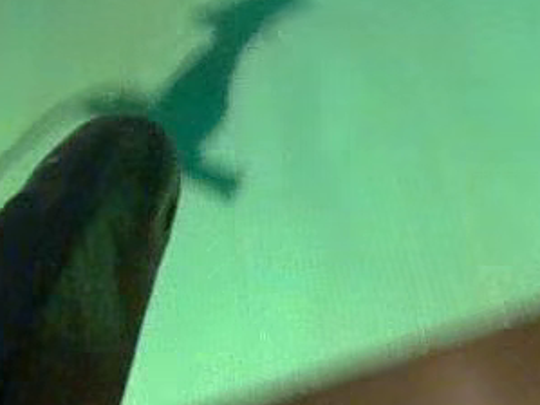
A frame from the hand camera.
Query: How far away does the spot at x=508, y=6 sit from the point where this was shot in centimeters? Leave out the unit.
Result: 35.3
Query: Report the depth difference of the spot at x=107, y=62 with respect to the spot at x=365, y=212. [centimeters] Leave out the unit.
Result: 15.6
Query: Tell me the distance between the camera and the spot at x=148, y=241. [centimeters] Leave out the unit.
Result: 9.1
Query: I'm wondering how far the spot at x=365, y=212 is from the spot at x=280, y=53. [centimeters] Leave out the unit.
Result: 12.8
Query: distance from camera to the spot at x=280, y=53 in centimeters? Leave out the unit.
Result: 40.1
